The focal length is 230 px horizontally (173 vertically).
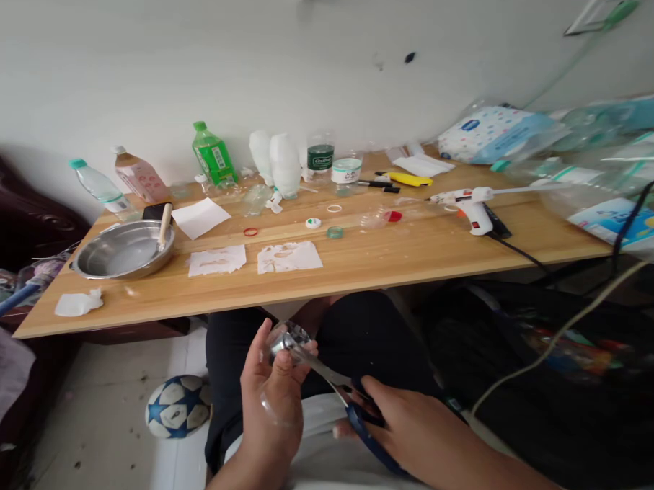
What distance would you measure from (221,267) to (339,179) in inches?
14.30

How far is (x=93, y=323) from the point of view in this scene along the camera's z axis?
287mm

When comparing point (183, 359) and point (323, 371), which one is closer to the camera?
point (323, 371)

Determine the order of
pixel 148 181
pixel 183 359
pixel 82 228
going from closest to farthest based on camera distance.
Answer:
pixel 148 181
pixel 82 228
pixel 183 359

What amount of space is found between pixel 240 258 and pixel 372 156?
58.2 cm

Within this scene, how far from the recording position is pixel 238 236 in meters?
0.467

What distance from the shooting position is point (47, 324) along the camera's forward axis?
26.8 centimetres

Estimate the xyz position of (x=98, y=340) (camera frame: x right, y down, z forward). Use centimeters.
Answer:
(-98.2, 56.1, 75.7)

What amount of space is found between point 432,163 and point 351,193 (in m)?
0.242

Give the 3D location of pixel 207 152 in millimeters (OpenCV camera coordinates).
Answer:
(-291, -311, 518)

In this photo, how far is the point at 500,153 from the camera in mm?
659

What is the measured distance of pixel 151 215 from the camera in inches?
22.42

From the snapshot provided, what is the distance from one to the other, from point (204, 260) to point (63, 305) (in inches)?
10.13

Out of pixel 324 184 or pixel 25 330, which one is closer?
pixel 25 330

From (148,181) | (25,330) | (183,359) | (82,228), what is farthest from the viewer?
(183,359)

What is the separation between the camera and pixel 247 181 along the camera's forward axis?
647 millimetres

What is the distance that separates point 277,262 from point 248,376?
0.763 feet

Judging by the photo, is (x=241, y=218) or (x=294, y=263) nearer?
(x=294, y=263)

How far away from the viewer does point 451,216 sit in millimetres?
551

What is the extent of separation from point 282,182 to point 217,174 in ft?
0.681

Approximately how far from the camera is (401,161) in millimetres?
698

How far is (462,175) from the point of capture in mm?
675

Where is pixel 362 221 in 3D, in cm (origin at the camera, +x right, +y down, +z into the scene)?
(6.6, -6.2, 50.6)
